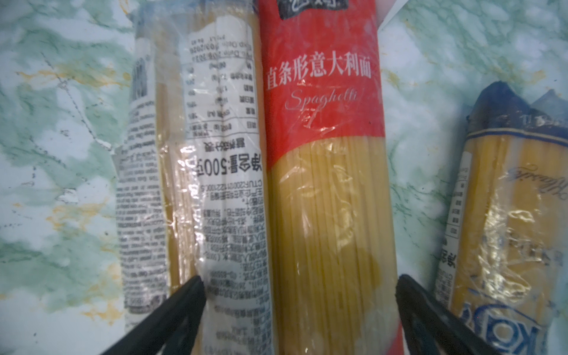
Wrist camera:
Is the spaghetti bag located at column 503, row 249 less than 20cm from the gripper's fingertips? yes
